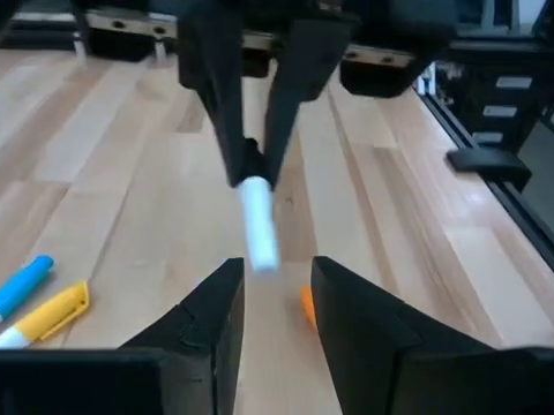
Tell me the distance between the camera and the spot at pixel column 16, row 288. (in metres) around 0.183 meters
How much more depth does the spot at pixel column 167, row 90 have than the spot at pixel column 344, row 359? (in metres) around 0.323 meters
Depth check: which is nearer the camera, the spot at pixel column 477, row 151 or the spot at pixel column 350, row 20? the spot at pixel column 350, row 20
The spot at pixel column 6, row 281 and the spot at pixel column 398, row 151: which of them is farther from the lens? the spot at pixel column 398, row 151
